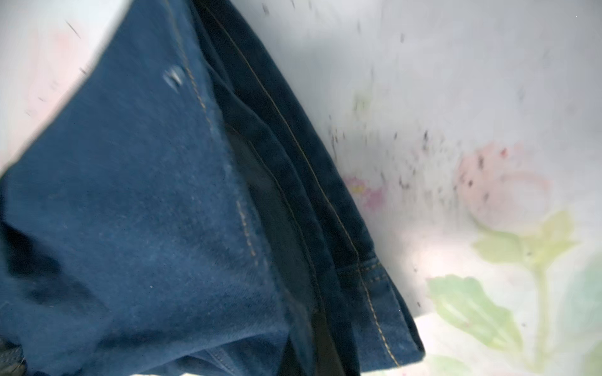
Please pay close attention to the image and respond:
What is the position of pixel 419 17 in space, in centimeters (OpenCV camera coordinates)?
(5.8, -7.7, 10.5)

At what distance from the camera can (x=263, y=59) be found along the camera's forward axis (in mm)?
129

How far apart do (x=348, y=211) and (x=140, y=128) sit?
0.411 feet

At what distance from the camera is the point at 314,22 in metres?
0.122

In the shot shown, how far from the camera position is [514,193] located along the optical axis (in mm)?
100

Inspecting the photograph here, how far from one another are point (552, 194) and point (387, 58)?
98 millimetres

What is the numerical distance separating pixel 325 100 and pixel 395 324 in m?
0.123

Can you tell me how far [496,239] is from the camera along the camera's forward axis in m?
0.104

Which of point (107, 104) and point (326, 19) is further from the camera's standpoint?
point (107, 104)

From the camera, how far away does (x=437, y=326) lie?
0.385 feet

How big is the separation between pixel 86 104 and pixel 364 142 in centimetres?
19.3

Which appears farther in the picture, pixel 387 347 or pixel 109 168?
pixel 109 168

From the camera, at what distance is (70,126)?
0.535ft

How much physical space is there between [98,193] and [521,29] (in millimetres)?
236

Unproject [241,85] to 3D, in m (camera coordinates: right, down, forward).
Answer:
(-0.035, -0.057, 0.130)

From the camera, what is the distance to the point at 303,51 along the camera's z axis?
0.411 ft

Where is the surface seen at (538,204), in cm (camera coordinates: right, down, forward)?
(11.2, 0.7, 9.7)

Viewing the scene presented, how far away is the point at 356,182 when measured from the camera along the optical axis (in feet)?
0.406

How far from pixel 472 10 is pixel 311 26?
7.7cm

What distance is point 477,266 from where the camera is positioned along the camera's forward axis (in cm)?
10.8
